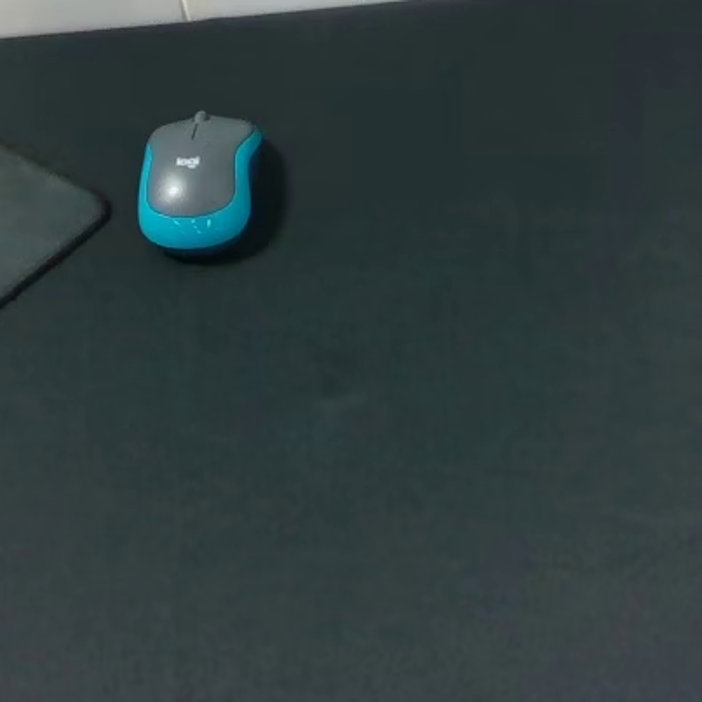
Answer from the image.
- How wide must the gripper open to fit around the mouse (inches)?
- 2.2 inches
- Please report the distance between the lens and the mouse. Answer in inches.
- 19.7 inches
